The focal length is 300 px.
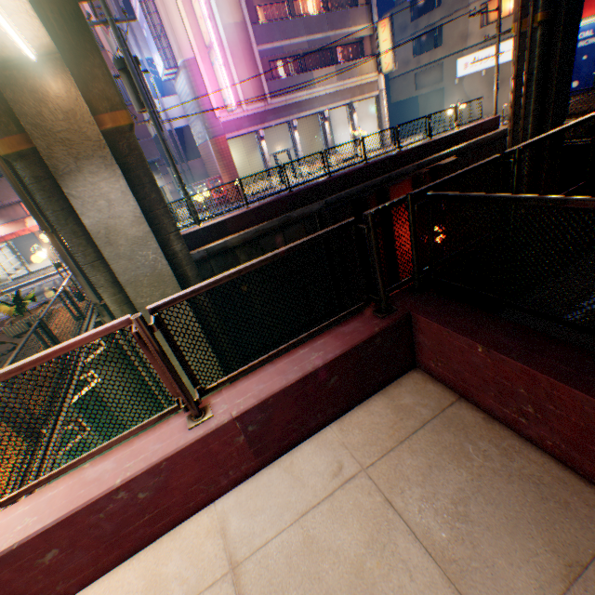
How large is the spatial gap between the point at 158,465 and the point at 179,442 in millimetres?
255

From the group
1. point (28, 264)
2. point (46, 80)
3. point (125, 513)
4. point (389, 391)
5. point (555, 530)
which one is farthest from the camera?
point (28, 264)

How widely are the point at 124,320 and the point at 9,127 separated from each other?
8447 mm

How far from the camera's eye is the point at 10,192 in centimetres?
1650

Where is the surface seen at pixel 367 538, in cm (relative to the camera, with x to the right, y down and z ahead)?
(62, 213, 262)

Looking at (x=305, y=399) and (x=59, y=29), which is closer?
(x=305, y=399)

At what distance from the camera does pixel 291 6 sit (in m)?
21.5

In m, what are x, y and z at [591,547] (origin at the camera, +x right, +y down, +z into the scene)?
(2.19, 1.86, 2.22)

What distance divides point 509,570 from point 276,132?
33.5 meters

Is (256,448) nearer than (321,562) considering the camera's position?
No

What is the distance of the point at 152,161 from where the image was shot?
19.0m

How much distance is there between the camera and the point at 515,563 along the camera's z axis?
7.38ft

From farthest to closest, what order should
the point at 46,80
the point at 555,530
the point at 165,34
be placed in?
the point at 165,34
the point at 46,80
the point at 555,530

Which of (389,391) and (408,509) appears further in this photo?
(389,391)

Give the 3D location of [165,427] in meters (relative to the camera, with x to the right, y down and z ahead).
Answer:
(-1.39, 1.36, 3.12)

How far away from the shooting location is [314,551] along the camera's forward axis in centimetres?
264

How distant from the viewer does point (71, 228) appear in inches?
336

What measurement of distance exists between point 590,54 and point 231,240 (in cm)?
3065

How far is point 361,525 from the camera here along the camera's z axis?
8.91 ft

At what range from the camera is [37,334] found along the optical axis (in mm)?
6668

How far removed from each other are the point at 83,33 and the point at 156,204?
4211 millimetres

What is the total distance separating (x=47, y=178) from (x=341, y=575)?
1048 centimetres

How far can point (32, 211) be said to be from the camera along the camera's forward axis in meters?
8.28
